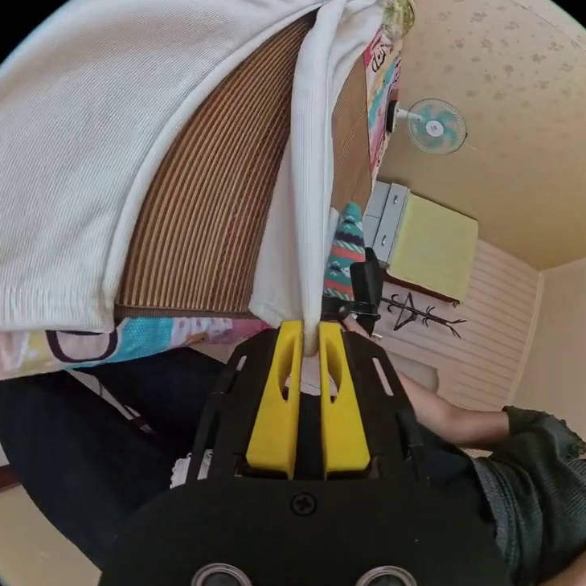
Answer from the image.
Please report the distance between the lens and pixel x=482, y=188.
Roughly 5.0 ft.
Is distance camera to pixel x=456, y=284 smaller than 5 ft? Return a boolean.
False
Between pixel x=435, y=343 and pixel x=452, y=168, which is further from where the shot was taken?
Pixel x=435, y=343.
